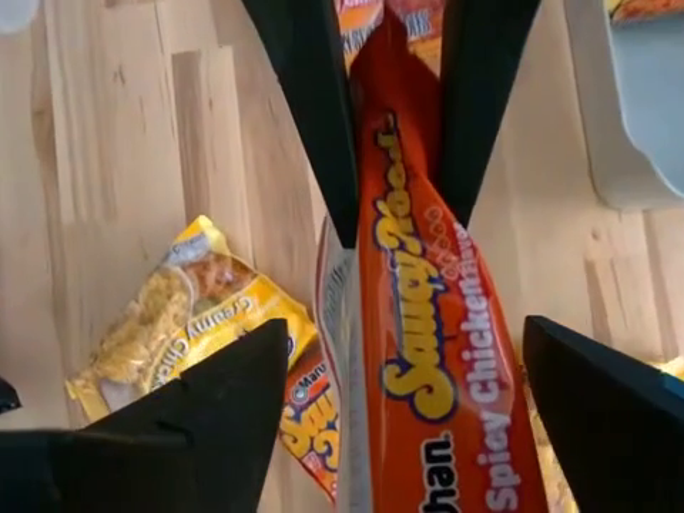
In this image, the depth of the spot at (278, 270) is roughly 31.8 centimetres.
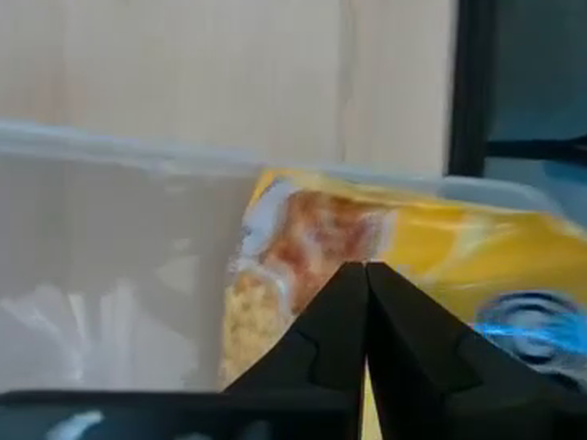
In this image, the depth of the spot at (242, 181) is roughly 17.4 centimetres.
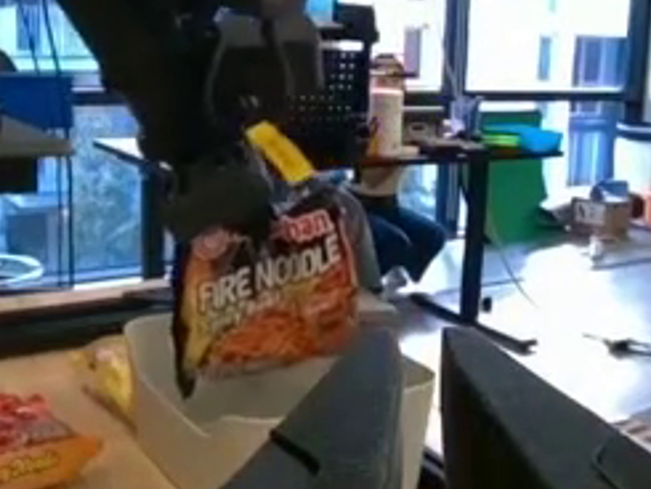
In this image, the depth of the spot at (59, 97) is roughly 299.7 centimetres.
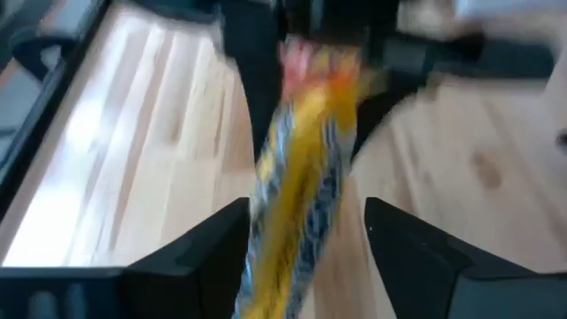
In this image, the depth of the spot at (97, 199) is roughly 29.2 centimetres.
